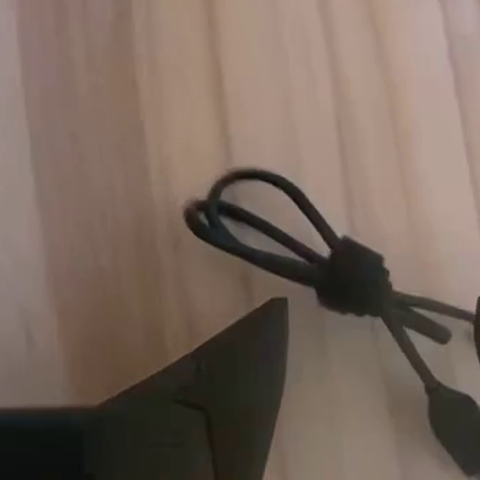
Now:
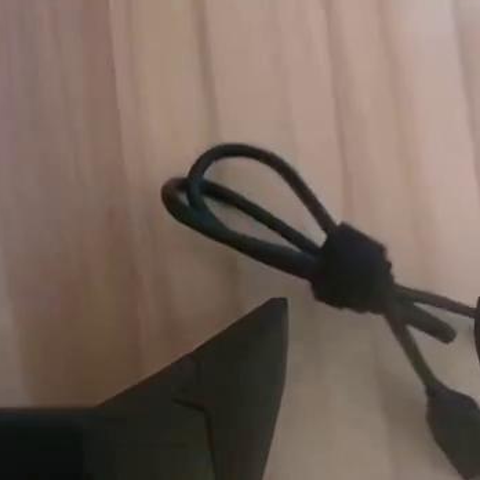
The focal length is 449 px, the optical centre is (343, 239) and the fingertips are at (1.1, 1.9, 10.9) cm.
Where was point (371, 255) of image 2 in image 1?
[371, 265]
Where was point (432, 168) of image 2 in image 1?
[428, 184]
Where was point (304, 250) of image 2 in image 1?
[310, 261]
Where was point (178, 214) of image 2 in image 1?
[199, 232]
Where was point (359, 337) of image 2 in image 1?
[361, 339]
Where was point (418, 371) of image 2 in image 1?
[417, 370]
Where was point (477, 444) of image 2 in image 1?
[477, 441]
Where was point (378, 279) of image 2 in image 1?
[377, 286]
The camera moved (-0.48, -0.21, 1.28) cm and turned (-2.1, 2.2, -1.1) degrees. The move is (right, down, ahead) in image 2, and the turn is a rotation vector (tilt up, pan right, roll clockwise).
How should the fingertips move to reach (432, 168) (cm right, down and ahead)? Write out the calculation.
Match in image 1: (428, 184)
Lens distortion: small
With the camera's turn undone = (428, 184) rotated by (2.1, -2.2, 1.1) degrees = (412, 169)
Parallax in x = 412 - 432 = -20 px
Pixels from centre = 412 - 343 = 69 px
Depth = (focal length * move right - pixels from centre * move ahead) / parallax = (449 * (-0.48) - 69 * 1.28) / (-20) = (-215.52 - 88.32) / (-20) = -303.84 / (-20) = 15.2 cm
Right of the camera = (x - centre x) * depth / focal length = (432 - 343) * 15.2 / 449 = 3.0 cm
Down from the camera = (y - centre y) * depth / focal length = (168 - 239) * 15.2 / 449 = -2.4 cm
From the fingertips = (right, down, depth) - fingertips = (3.0, -2.4, 15.2) - (1.1, 1.9, 10.9) = (1.9, -4.3, 4.3) cm
Between the fingers? no
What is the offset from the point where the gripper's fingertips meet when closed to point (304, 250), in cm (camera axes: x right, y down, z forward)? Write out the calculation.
Match in image 1: (310, 261)
Lens distortion: small
With the camera's turn undone = (310, 261) rotated by (2.1, -2.2, 1.1) degrees = (292, 244)
Parallax in x = 292 - 304 = -12 px
Pixels from centre = 292 - 343 = -51 px
Depth = (focal length * move right - pixels from centre * move ahead) / parallax = (449 * (-0.48) - (-51) * 1.28) / (-12) = (-215.52 - (-65.28)) / (-12) = -150.24 / (-12) = 12.5 cm
Right of the camera = (x - centre x) * depth / focal length = (304 - 343) * 12.5 / 449 = -1.1 cm
Down from the camera = (y - centre y) * depth / focal length = (250 - 239) * 12.5 / 449 = 0.3 cm
From the fingertips = (right, down, depth) - fingertips = (-1.1, 0.3, 12.5) - (1.1, 1.9, 10.9) = (-2.2, -1.6, 1.6) cm
Between the fingers? no
